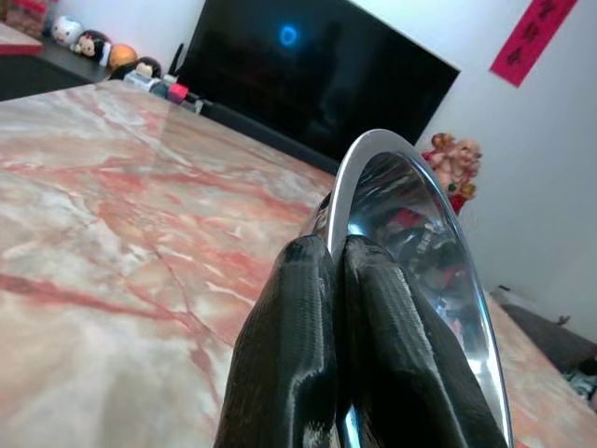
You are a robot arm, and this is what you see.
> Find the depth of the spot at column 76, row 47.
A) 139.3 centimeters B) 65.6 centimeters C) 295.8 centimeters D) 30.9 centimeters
A)
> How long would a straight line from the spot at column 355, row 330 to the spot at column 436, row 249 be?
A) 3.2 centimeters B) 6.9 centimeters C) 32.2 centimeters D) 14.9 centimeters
D)
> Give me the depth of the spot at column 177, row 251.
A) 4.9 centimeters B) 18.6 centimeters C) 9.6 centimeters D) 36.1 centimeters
D)
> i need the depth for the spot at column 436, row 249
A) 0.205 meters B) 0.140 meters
A)
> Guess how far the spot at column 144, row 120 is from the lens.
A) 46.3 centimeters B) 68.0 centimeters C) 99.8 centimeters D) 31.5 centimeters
B)
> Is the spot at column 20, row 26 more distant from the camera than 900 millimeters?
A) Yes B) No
A)
